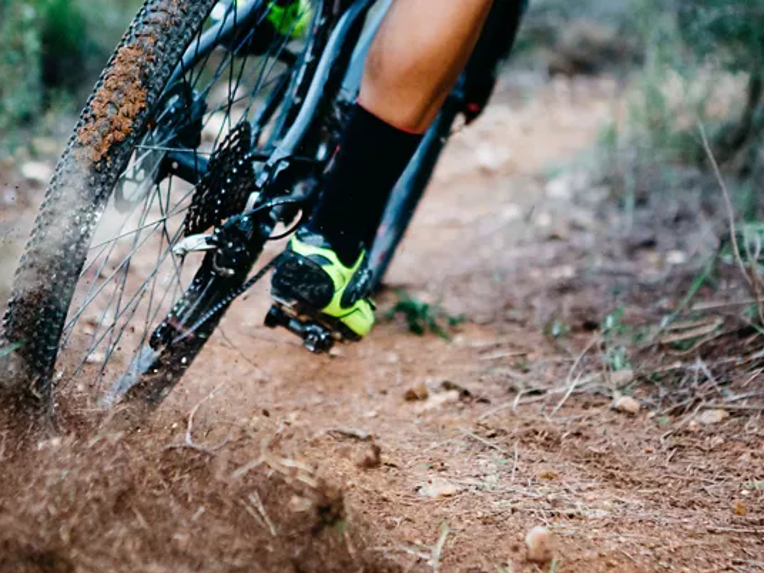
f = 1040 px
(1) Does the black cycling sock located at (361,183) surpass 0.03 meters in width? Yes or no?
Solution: Yes
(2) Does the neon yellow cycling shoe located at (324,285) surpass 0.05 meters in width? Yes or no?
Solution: Yes
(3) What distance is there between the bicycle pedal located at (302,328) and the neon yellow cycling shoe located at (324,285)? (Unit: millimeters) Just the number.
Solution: 78
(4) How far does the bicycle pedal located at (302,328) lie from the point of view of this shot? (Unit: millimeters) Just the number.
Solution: 1279
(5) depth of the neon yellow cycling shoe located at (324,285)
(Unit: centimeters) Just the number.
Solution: 122.3
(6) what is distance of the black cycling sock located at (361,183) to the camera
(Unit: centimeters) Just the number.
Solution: 120.9
